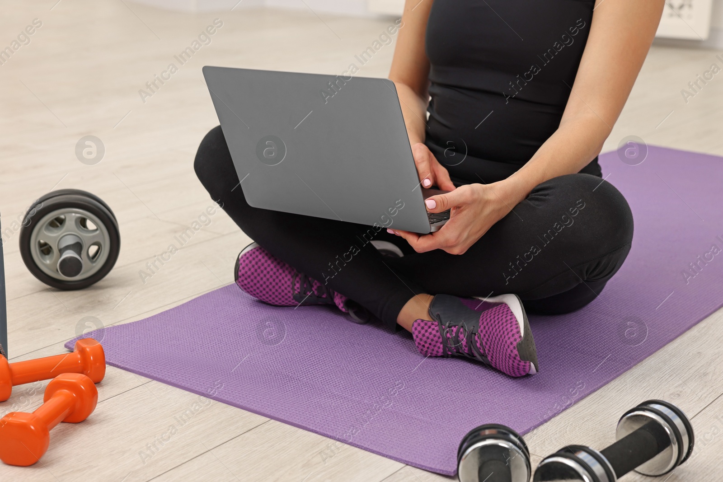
How wide does the dumbbell weight plate seen at <671, 428> measure? (in meters) A rough figure will do.
Answer:
0.1 m
What's the overall length of the silver laptop? (in meters) A rough figure will do.
Answer:
0.4 m
Does a 0.2 m opening suffice to grasp the black object on floor seen at <69, 239> across its width? Return a boolean.
Answer:
True
Which is closer: the silver laptop, the purple and grey sneaker seen at <287, 283>?
Answer:
The silver laptop
